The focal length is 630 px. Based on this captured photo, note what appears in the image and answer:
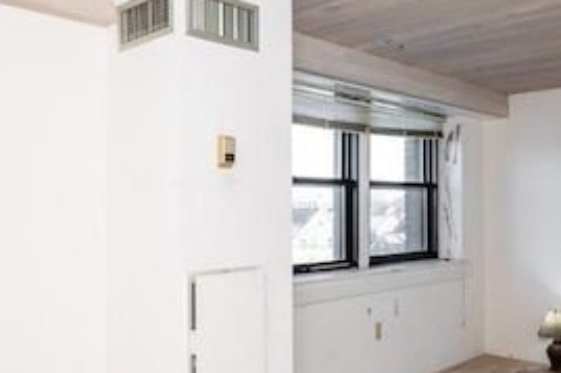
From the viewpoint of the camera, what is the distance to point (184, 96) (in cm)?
229

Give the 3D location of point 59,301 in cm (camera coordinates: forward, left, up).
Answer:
(245, 89, -46)

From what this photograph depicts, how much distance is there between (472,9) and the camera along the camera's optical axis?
3.13 meters

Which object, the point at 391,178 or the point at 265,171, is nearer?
the point at 265,171

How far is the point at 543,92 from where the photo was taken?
208 inches

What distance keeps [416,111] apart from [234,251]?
292 centimetres

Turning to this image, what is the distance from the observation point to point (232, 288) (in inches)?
95.4

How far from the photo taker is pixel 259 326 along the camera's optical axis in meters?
2.52

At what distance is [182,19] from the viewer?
230 cm

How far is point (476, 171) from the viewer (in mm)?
5504

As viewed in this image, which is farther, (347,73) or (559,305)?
(559,305)

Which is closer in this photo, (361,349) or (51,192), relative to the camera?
(51,192)

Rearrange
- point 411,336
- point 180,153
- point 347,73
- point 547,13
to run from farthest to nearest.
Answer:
1. point 411,336
2. point 347,73
3. point 547,13
4. point 180,153

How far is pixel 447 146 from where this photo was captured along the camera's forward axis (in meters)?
5.35

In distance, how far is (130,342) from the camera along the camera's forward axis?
2.47 meters

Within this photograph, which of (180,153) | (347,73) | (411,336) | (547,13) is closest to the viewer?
(180,153)

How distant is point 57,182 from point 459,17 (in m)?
2.13

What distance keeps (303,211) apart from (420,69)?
1.28 metres

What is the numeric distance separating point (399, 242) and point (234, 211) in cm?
290

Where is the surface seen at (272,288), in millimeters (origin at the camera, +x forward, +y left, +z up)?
(2619, 41, -429)

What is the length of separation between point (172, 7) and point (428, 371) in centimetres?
362

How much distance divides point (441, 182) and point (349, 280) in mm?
1648

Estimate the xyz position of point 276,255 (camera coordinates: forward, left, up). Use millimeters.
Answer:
(2634, 24, -291)
